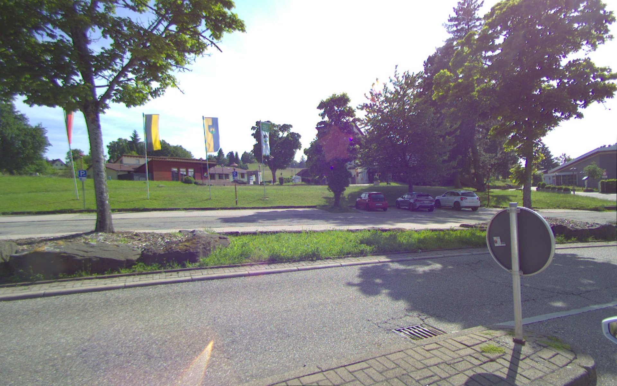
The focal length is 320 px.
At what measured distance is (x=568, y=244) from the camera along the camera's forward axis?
992 cm

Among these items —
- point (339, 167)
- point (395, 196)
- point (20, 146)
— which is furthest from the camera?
point (20, 146)

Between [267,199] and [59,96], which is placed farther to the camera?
[267,199]

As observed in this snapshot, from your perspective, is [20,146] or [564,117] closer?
[564,117]

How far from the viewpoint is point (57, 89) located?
5837 mm

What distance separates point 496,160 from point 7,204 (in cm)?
4484

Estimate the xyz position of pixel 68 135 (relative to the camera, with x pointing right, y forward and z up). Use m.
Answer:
(-18.06, 23.55, 4.25)

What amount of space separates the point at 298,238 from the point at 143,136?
2352 centimetres

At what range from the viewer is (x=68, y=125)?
2350 cm

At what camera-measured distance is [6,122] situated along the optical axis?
5829 cm

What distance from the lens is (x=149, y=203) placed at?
25.3 metres

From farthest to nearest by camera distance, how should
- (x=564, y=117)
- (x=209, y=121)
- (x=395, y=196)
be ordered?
1. (x=395, y=196)
2. (x=209, y=121)
3. (x=564, y=117)

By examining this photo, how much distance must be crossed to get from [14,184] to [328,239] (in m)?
39.0

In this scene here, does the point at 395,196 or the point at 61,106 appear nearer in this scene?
the point at 61,106

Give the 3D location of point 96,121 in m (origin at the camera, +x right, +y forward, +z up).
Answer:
(-4.62, 6.83, 1.54)

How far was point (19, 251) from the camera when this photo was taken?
5008 millimetres

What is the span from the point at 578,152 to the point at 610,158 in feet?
21.6

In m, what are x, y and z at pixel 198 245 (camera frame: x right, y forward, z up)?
(-2.25, 6.33, -0.97)

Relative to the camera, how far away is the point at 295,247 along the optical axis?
7.36 m

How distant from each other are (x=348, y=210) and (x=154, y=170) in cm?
5404

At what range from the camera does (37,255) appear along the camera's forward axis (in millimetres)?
5039

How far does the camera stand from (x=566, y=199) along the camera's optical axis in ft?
93.7

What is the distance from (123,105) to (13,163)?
71758 mm
